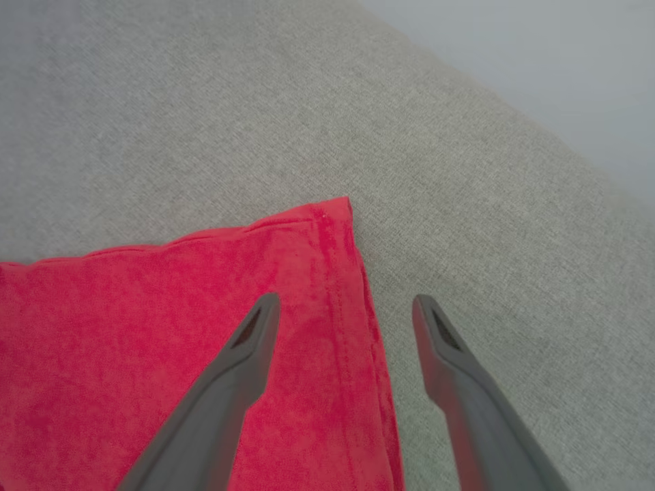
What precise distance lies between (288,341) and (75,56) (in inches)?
9.28

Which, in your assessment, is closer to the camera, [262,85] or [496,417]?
[496,417]

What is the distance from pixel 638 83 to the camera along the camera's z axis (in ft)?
0.921

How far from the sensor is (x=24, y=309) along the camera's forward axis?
0.547ft

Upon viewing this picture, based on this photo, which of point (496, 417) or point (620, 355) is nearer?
point (496, 417)

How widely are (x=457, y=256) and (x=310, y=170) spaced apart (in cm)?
9.7

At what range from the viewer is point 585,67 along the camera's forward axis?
293 mm

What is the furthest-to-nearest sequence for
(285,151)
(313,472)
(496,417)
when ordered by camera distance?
(285,151)
(313,472)
(496,417)

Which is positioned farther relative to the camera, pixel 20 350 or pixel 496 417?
pixel 20 350

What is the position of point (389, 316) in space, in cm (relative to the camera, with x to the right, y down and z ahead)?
(3.2, 3.7, 17.2)

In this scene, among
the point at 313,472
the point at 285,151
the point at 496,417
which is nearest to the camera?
the point at 496,417

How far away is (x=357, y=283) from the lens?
173 millimetres

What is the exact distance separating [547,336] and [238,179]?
191mm

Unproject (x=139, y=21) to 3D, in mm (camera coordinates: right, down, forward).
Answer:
(-132, -158, 235)

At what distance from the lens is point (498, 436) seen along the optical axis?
0.063m

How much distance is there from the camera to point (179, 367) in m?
0.163

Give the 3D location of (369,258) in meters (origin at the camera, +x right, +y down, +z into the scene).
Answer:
(0.023, 0.007, 0.182)

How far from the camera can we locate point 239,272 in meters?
0.174

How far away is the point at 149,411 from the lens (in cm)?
15.8

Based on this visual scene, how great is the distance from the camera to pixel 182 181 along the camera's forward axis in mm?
194

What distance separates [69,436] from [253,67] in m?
0.228

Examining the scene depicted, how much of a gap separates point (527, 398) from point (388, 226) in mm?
113

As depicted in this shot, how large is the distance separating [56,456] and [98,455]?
0.018 m
